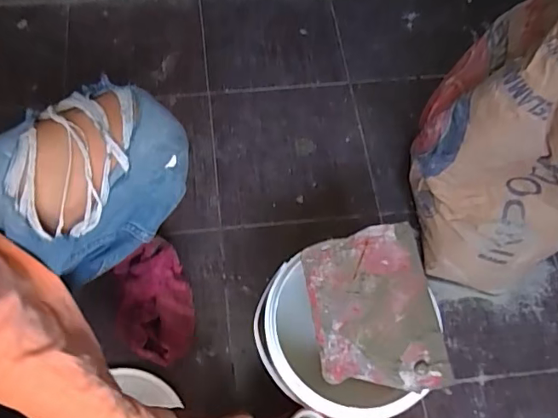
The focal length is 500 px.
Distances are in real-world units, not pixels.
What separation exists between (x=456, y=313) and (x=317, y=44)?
0.517 meters

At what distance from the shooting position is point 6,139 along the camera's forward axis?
0.430 m

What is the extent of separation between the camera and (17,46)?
0.869 m

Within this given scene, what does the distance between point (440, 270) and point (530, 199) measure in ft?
0.501

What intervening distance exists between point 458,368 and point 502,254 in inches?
6.66

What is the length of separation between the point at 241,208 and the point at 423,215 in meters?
0.270

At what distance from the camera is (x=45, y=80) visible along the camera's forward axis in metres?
0.868

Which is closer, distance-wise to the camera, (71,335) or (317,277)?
(71,335)

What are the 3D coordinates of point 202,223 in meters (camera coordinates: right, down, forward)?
(-0.120, 0.022, 0.762)

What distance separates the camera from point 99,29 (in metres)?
0.895

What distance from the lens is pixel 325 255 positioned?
560 mm

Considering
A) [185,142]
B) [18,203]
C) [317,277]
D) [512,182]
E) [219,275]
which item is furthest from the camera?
[219,275]

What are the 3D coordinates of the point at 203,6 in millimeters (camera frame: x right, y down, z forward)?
(-146, -388, 926)

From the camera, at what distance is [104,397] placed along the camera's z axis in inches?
15.45

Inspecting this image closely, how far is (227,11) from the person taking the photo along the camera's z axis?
93.4cm

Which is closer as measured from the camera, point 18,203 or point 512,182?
point 18,203

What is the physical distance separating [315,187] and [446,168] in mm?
238

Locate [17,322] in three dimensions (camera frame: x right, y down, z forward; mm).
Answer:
(-193, 84, 357)

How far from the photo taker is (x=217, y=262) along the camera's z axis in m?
0.742

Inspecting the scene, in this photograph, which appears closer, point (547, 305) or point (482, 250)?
point (482, 250)

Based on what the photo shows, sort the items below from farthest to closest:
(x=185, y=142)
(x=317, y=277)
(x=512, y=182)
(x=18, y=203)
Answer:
(x=512, y=182) → (x=317, y=277) → (x=185, y=142) → (x=18, y=203)

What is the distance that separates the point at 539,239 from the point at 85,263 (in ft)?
1.878

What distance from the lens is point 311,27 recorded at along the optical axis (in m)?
0.926
